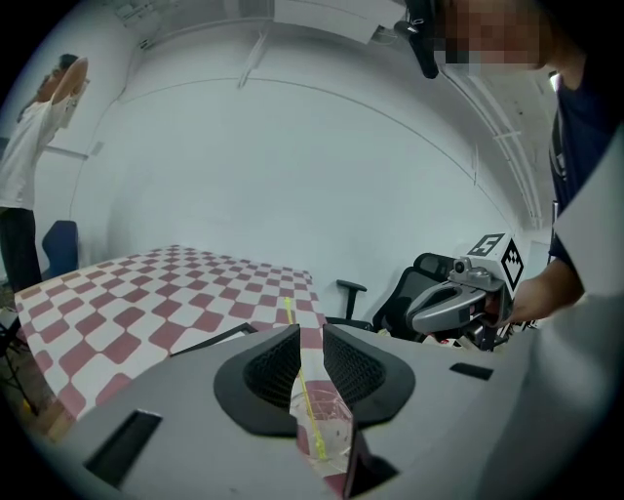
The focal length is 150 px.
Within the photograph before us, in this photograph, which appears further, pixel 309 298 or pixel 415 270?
pixel 415 270

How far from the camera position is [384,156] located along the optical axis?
954 mm

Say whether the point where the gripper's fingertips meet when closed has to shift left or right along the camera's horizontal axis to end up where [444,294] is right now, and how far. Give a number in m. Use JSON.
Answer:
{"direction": "right", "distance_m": 0.201}

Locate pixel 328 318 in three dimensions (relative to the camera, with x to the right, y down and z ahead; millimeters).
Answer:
(119, 499, 1025)

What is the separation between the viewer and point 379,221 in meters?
1.034

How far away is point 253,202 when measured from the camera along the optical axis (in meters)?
0.890

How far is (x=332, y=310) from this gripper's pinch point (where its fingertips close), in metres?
1.097

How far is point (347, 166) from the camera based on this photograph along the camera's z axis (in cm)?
93.0

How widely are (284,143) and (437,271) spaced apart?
1377mm

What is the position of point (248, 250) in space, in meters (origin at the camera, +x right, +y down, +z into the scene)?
(-0.426, -0.005, 0.939)

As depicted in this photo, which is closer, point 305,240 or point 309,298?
point 309,298

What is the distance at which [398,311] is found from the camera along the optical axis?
0.942m

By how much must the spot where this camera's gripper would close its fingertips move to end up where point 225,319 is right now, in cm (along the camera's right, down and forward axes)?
(-24.9, 13.9, 24.6)

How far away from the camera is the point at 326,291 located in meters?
1.072

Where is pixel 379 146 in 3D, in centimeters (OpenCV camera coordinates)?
(52.2, -80.3, 93.5)

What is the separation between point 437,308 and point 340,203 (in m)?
0.920

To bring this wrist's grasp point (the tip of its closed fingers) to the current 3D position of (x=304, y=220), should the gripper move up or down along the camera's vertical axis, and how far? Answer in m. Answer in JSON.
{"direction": "up", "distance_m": 0.258}

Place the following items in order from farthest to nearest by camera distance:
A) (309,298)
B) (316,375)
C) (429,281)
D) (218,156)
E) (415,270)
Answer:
(415,270), (429,281), (218,156), (309,298), (316,375)

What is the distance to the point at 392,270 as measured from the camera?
112.9 cm

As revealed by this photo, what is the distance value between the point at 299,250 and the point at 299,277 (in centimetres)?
21.8

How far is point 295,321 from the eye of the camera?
0.433m

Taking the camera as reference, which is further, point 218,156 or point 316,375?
point 218,156

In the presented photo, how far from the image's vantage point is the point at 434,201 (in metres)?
1.087

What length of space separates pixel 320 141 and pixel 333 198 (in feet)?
1.380

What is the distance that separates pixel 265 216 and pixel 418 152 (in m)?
1.399

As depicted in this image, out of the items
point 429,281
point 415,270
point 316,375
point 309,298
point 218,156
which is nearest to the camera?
point 316,375

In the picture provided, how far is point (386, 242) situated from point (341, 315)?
0.690 meters
